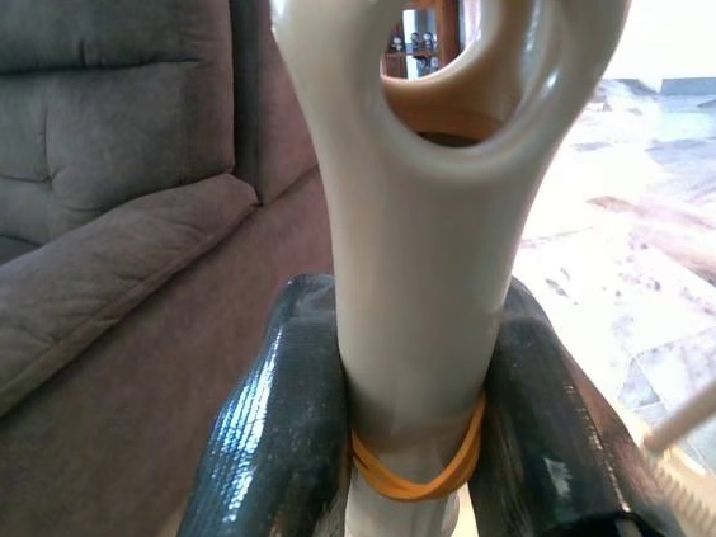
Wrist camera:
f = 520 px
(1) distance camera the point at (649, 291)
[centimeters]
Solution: 123.3 centimeters
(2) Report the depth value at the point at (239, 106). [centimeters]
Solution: 84.7 centimeters
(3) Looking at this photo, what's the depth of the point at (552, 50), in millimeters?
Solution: 71 millimeters
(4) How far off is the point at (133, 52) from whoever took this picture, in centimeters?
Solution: 77.0 centimeters
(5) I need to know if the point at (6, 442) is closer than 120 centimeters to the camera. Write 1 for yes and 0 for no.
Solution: 1
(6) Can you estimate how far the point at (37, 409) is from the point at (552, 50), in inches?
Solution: 26.3 inches
